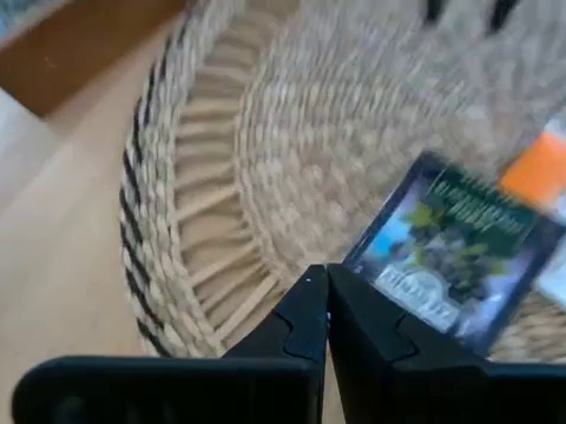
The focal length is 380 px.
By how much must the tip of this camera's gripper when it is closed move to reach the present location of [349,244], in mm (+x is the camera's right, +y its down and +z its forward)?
(22, -5, 69)

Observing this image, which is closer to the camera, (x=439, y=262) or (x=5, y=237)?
(x=439, y=262)

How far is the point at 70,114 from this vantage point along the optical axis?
0.236m

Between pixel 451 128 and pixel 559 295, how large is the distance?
91 millimetres

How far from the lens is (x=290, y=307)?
7.5cm

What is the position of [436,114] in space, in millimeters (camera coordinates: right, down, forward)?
(81, -51, 201)

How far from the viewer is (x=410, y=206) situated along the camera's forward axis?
0.569ft

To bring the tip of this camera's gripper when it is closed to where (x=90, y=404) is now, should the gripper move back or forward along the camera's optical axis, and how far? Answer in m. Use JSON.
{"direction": "back", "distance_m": 0.075}

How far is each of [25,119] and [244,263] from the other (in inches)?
6.99

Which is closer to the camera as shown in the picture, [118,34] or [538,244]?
[538,244]

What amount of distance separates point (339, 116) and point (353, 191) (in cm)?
4.7

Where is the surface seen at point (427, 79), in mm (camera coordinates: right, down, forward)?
(79, -73, 211)

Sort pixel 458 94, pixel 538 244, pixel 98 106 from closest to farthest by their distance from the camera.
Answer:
pixel 538 244
pixel 458 94
pixel 98 106

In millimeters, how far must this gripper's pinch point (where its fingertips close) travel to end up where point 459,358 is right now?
55

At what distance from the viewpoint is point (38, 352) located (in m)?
0.176

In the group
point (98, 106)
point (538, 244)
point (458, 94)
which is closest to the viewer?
point (538, 244)

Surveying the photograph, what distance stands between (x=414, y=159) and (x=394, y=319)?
138 mm

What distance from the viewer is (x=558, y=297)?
15.4 centimetres

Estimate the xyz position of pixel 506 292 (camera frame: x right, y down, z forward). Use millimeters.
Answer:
(90, 33, 154)

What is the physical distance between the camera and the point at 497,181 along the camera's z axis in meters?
0.180

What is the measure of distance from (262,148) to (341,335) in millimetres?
142

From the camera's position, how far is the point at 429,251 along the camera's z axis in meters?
0.164

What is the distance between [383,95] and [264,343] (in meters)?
0.181

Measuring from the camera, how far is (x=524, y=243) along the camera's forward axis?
16.0 cm

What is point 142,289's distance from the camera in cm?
18.2

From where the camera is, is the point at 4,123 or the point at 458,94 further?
the point at 4,123

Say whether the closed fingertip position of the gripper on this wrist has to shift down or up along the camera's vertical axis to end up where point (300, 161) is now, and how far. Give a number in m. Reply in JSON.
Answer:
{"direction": "up", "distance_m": 0.046}
